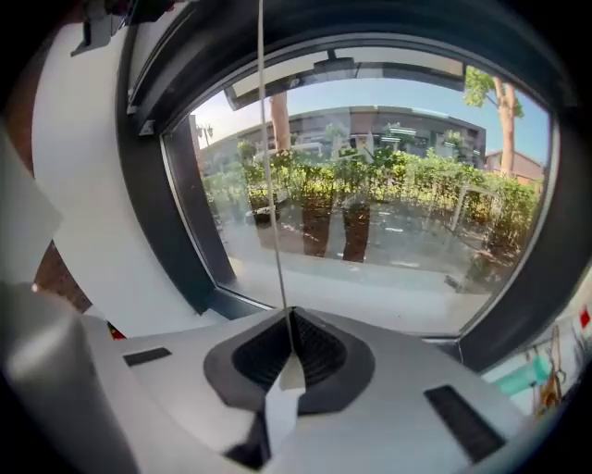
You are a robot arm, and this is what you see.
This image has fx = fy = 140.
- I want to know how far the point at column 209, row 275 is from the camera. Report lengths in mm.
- 477 mm
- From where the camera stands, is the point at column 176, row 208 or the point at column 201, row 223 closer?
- the point at column 176, row 208
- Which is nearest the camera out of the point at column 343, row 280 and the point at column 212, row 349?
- the point at column 212, row 349
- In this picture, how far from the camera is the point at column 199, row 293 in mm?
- 450 mm
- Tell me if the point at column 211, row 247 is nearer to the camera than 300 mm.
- no
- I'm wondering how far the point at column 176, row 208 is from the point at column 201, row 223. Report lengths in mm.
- 95 mm
